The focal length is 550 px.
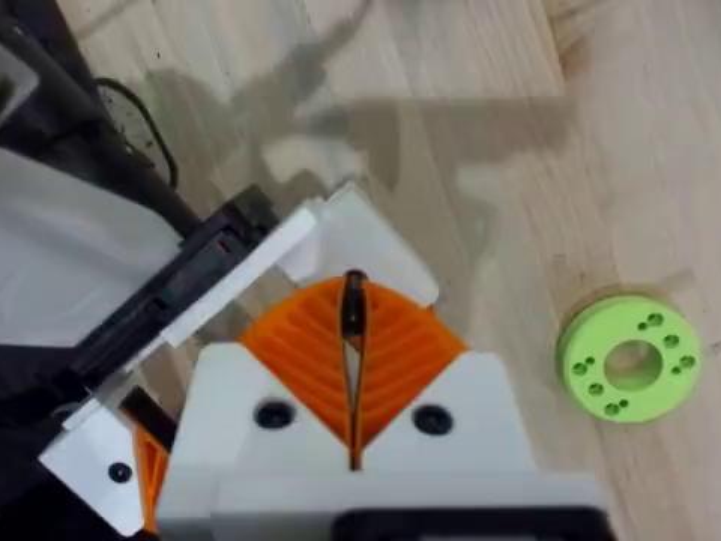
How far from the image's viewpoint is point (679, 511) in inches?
16.24

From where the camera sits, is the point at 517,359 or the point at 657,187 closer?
the point at 657,187

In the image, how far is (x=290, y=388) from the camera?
131 millimetres

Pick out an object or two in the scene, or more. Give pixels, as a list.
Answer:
- thin dark screw (353, 305)

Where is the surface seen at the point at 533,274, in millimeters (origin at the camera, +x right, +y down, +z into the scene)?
(115, 2, 372)

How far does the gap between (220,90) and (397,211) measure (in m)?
0.139

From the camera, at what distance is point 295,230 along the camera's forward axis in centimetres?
18.7

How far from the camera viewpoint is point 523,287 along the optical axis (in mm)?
374

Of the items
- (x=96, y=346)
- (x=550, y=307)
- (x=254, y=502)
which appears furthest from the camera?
(x=550, y=307)

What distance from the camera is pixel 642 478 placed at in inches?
16.03

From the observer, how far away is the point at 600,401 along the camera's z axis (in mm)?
372

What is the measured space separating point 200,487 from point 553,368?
331 mm

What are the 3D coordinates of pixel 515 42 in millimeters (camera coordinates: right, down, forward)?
(94, -139, 336)

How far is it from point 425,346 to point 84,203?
0.103 meters

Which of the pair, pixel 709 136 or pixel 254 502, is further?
pixel 709 136

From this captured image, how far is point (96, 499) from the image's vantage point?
0.760 feet

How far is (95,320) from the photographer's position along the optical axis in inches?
7.27

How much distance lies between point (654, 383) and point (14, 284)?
0.368m
